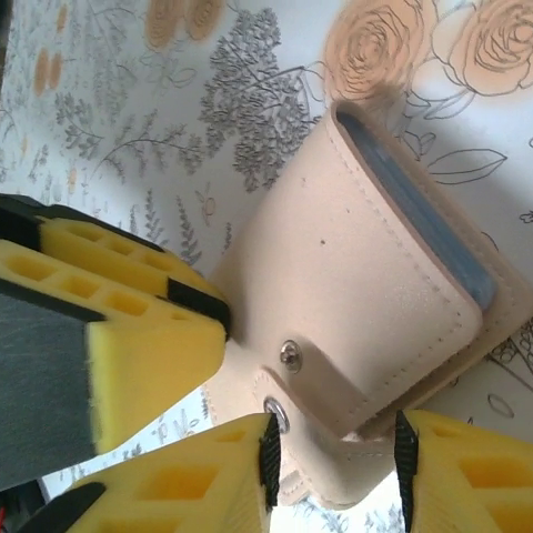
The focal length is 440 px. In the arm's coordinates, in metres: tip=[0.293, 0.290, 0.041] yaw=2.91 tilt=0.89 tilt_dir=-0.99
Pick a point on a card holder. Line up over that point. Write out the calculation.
Card holder: pixel (355, 265)
Going straight down, the gripper lands at: (358, 425)
Gap right in the image ~ 0.005 m
Gap up in the image ~ 0.035 m
Image right, in the arm's axes = (cos(yaw), sin(yaw)) = (cos(2.91), sin(2.91)) = (-0.973, 0.230)
Image up, in the arm's axes = (-sin(yaw), cos(yaw)) = (-0.230, -0.973)
Move = gap right * image right + gap up * image up = 0.005 * (-0.973, 0.230) + 0.035 * (-0.230, -0.973) = (-0.013, -0.033) m
Target = tip + move = (0.293, 0.290) + (-0.013, -0.033) = (0.280, 0.257) m
Length of the move = sqrt((-0.013)**2 + (-0.033)**2) = 0.035 m
Lined up before the move (within 0.02 m)? 0.035 >= 0.02, so no
